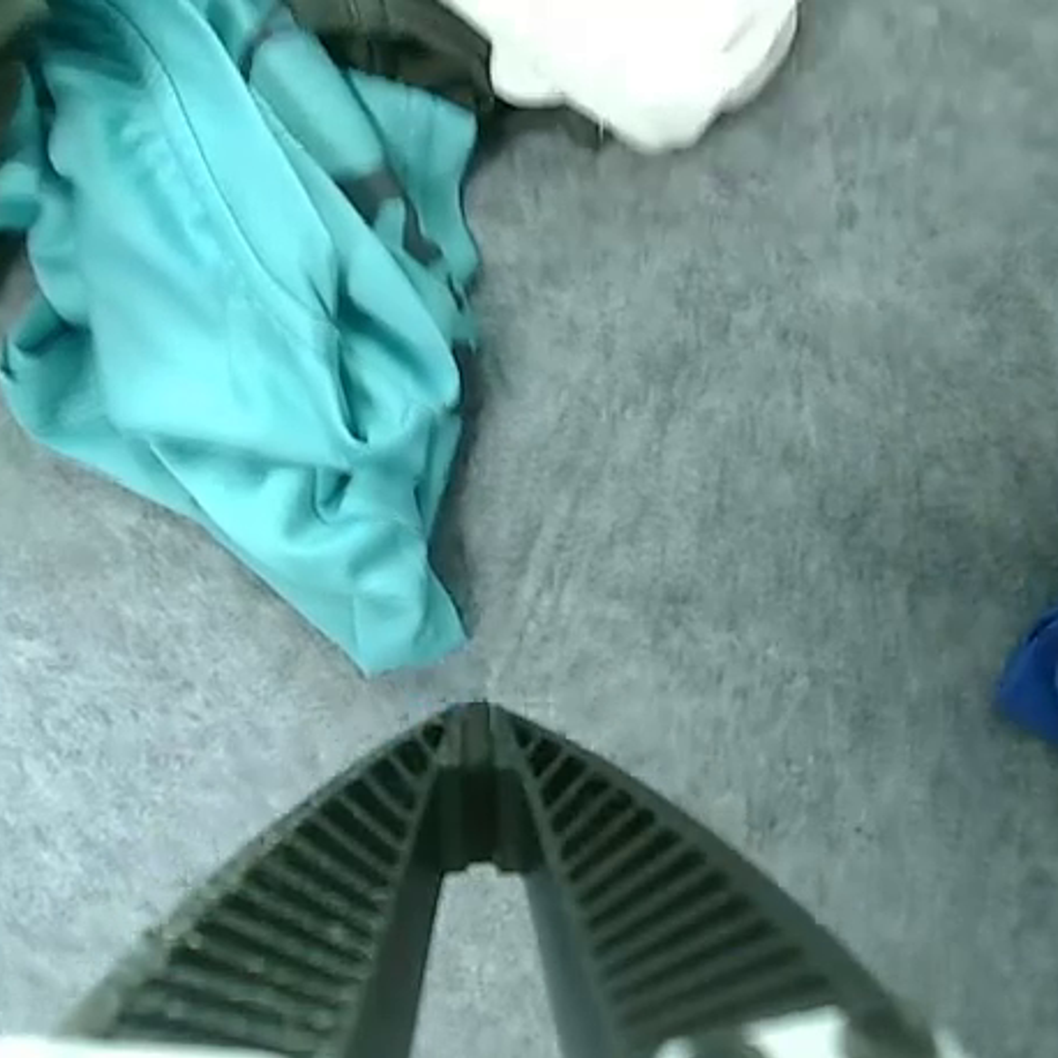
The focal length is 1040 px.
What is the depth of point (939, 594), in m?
0.281
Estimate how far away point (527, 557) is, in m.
0.287
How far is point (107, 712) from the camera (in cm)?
28.9
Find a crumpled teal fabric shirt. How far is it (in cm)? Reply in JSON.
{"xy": [257, 349], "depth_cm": 25.4}
